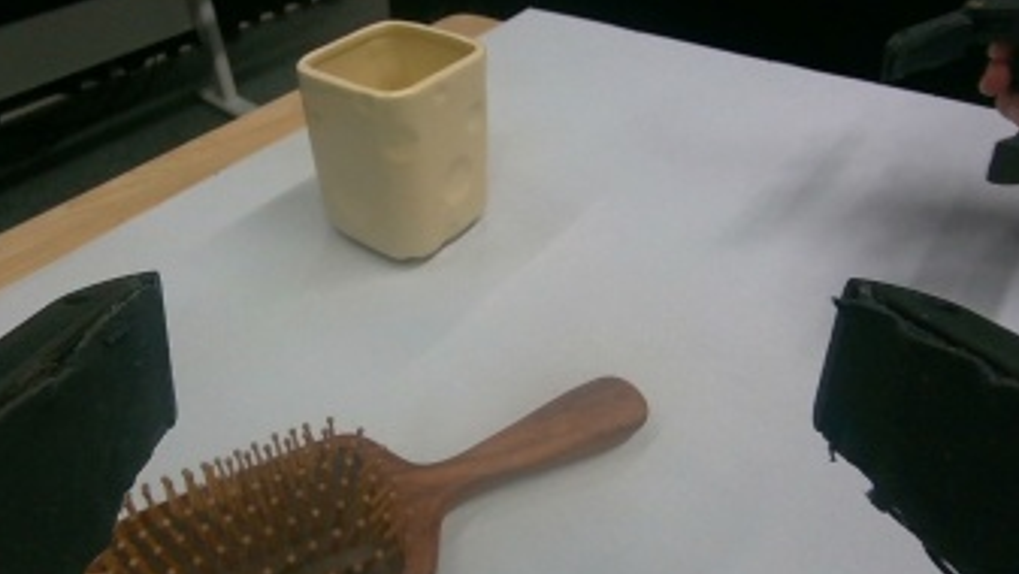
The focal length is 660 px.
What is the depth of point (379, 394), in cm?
32.2
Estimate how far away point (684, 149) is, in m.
0.470
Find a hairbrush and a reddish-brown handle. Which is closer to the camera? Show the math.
Hairbrush: pixel (282, 548), depth ≈ 23.3 cm
Reddish-brown handle: pixel (600, 412), depth ≈ 28.2 cm
Compare the depths: 23.3 < 28.2
Answer: hairbrush
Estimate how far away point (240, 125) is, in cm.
58.3
